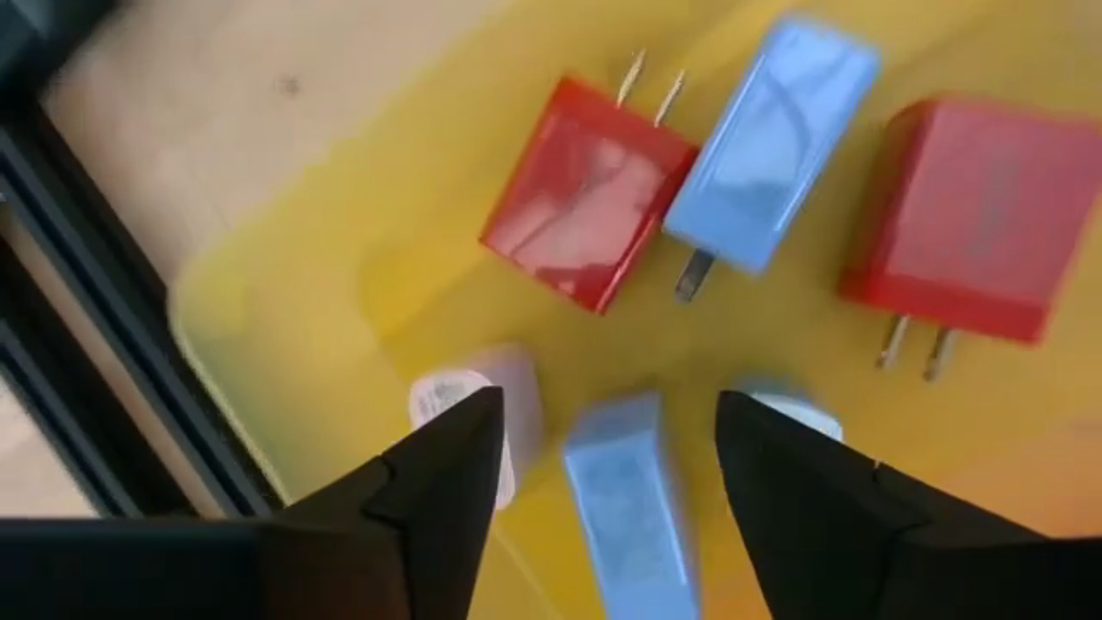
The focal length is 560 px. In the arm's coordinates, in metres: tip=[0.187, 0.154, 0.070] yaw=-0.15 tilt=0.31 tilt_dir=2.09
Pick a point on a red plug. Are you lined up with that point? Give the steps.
Red plug: pixel (985, 186)
Where the gripper would land: (634, 345)
Offset right in the picture ≈ 0.088 m
Offset up in the picture ≈ 0.048 m
Picture right, in the arm's axes = (cos(yaw), sin(yaw)) = (cos(-0.15), sin(-0.15)) = (0.989, -0.149)
Picture up, in the arm's axes = (-sin(yaw), cos(yaw)) = (0.149, 0.989)
Move = offset right × picture right + offset up × picture up = 0.088 × (0.989, -0.149) + 0.048 × (0.149, 0.989) = (0.094, 0.034) m
Goal = tip + move = (0.187, 0.154) + (0.094, 0.034) = (0.281, 0.188) m
Distance to move = √(0.094² + 0.034²) = 0.100 m
Lined up (within 0.02 m)? 0.100 ≥ 0.02, so no
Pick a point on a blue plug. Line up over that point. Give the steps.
Blue plug: pixel (794, 104)
Where the gripper would land: (634, 345)
Offset right in the picture ≈ 0.039 m
Offset up in the picture ≈ 0.066 m
Picture right, in the arm's axes = (cos(yaw), sin(yaw)) = (cos(-0.15), sin(-0.15)) = (0.989, -0.149)
Picture up, in the arm's axes = (-sin(yaw), cos(yaw)) = (0.149, 0.989)
Move = offset right × picture right + offset up × picture up = 0.039 × (0.989, -0.149) + 0.066 × (0.149, 0.989) = (0.048, 0.059) m
Goal = tip + move = (0.187, 0.154) + (0.048, 0.059) = (0.235, 0.213) m
Distance to move = √(0.048² + 0.059²) = 0.076 m
Lined up before moving (within 0.02 m)? 0.076 ≥ 0.02, so no
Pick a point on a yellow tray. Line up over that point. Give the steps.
Yellow tray: pixel (350, 293)
Where the gripper would land: (634, 345)
Offset right in the picture ≈ -0.107 m
Offset up in the picture ≈ 0.017 m
Picture right, in the arm's axes = (cos(yaw), sin(yaw)) = (cos(-0.15), sin(-0.15)) = (0.989, -0.149)
Picture up, in the arm's axes = (-sin(yaw), cos(yaw)) = (0.149, 0.989)
Move = offset right × picture right + offset up × picture up = -0.107 × (0.989, -0.149) + 0.017 × (0.149, 0.989) = (-0.103, 0.033) m
Goal = tip + move = (0.187, 0.154) + (-0.103, 0.033) = (0.084, 0.187) m
Distance to move = √((-0.103)² + 0.033²) = 0.108 m
Lined up before moving (within 0.02 m)? 0.108 ≥ 0.02, so no
